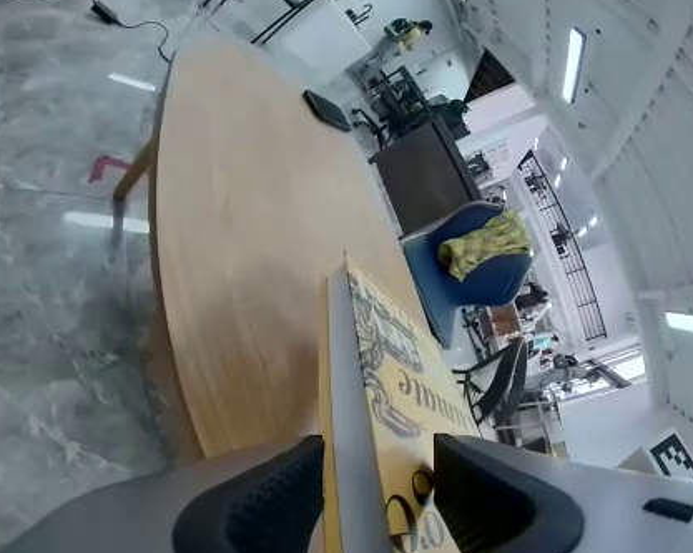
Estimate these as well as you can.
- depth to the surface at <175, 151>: 19.2 cm
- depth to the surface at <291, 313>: 22.9 cm
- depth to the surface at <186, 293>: 16.0 cm
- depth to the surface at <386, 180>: 180.7 cm
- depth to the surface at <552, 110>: 262.0 cm
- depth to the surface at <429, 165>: 164.0 cm
